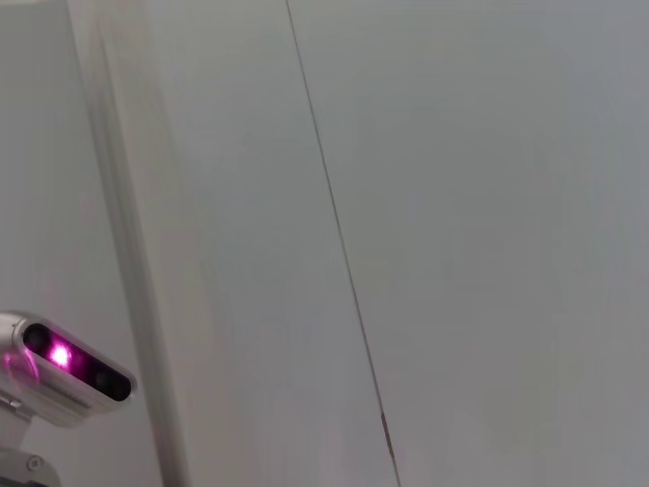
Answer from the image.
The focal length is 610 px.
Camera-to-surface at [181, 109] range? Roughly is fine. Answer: Estimated at 30 inches.
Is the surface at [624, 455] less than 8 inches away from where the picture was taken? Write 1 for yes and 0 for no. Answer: 0
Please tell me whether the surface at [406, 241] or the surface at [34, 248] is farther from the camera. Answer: The surface at [34, 248] is deeper.
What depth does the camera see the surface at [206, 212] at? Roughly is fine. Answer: Somewhere near 30 inches.
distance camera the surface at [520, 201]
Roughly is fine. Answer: The depth is 16 inches.
